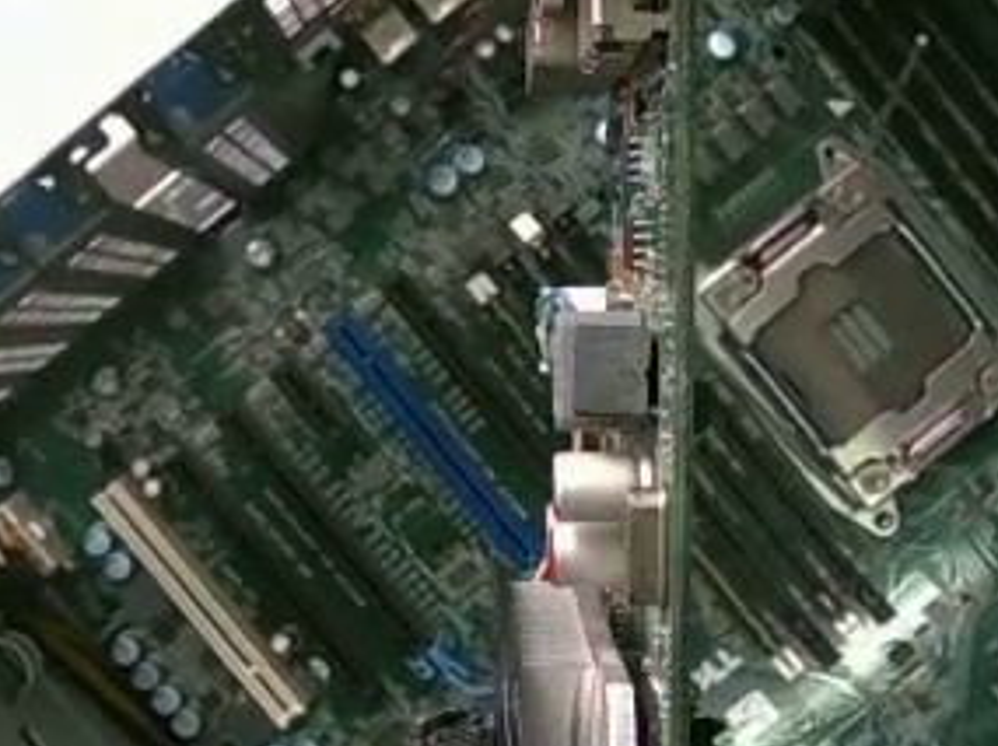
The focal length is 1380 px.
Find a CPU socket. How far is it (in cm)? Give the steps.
Location: (863, 327)
Edge pixels: (770, 233), (958, 440)
Span in the image = sqrt((958 - 770)^2 + (440 - 233)^2) = 280 px
True span ≈ 8.2 cm
Depth = focal length * true span / span in the image = 1380 * 8.2 / 280 = 40.4 cm
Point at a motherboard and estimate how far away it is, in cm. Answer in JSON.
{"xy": [978, 509], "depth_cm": 40.7}
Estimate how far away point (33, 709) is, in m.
0.363
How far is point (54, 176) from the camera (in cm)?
29.2
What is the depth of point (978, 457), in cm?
40.7
